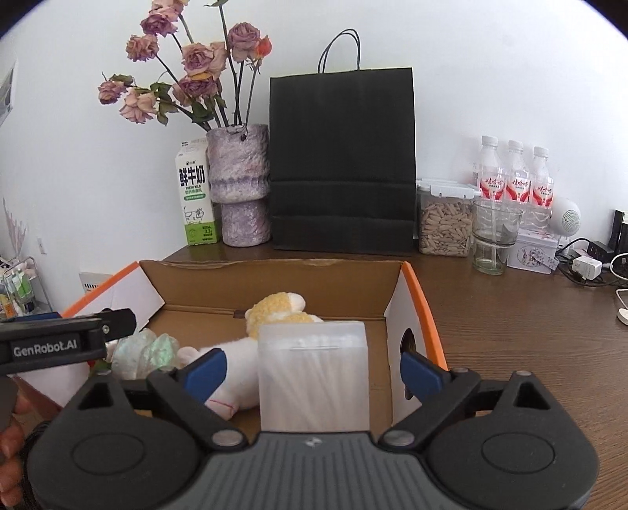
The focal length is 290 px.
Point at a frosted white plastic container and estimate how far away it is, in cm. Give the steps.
Position in the image: (313, 367)
Edges: (259, 379), (368, 375)
Apparent span = √((368 − 259)² + (379 − 375)²) = 109 px
Physical span ≈ 6.4 cm
Distance = focal length × physical span ÷ apparent span = 290 × 6.4 ÷ 109 = 17.0 cm
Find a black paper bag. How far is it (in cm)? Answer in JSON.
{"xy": [343, 188], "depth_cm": 47.2}
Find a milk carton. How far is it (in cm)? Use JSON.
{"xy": [201, 218], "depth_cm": 58.5}
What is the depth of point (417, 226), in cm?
48.7
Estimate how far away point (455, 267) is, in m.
0.437
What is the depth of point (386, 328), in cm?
30.0
